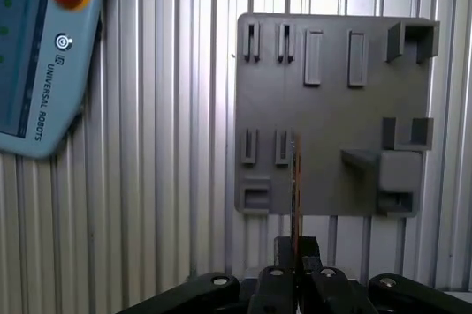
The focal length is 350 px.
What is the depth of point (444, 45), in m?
0.378
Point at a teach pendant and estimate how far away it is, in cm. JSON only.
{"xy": [28, 41], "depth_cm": 34.7}
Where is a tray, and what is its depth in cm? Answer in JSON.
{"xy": [338, 119], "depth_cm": 37.9}
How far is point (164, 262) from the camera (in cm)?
40.0
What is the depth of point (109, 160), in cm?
39.0
